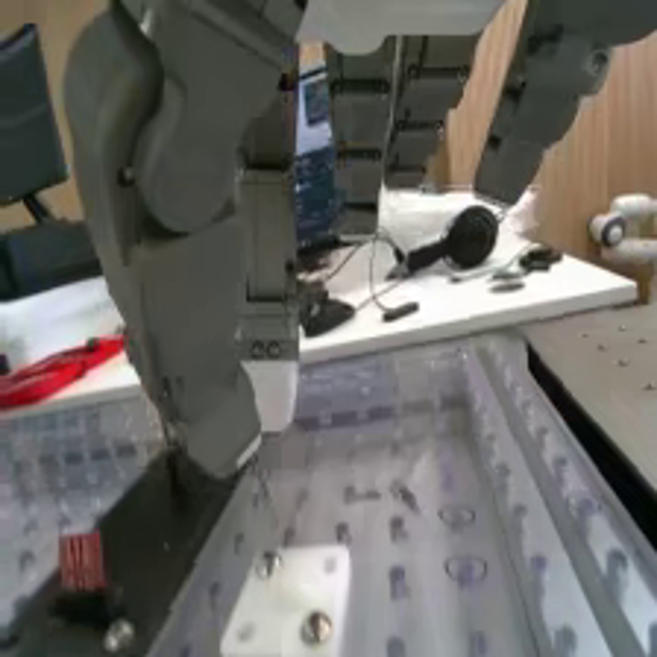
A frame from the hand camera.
Q: Please determine how far apart the spot at pixel (488, 494) and the spot at pixel (192, 532) are.
(A) 5.3 in
(B) 3.3 in
A: (A) 5.3 in
Q: How far away from the viewer does the spot at pixel (57, 453) sit?
(A) 20.5 in
(B) 12.8 in
(C) 32.9 in
A: (B) 12.8 in
Q: From this vantage point, how far off is the spot at pixel (488, 98)?
(A) 175.9 in
(B) 364.4 in
(C) 755.2 in
(D) 84.9 in
A: (D) 84.9 in
Q: Camera-wise, the spot at pixel (227, 620) or the spot at pixel (488, 494), which is closer?
(A) the spot at pixel (488, 494)
(B) the spot at pixel (227, 620)
A: (B) the spot at pixel (227, 620)
Q: Please report the distance between the lens and the spot at pixel (192, 532).
(A) 7.3 in
(B) 3.8 in
A: (A) 7.3 in
Q: the depth at the spot at pixel (224, 599)?
(A) 2.3 in
(B) 6.1 in
(C) 3.7 in
(D) 10.0 in
A: (B) 6.1 in
Q: I want to know how far the spot at pixel (488, 98) is from the spot at pixel (403, 605).
(A) 28.3 in
(B) 94.4 in
(C) 172.3 in
(D) 51.7 in
A: (B) 94.4 in
Q: What's the camera's distance to the spot at pixel (403, 605)?
(A) 5.4 in
(B) 3.0 in
A: (A) 5.4 in
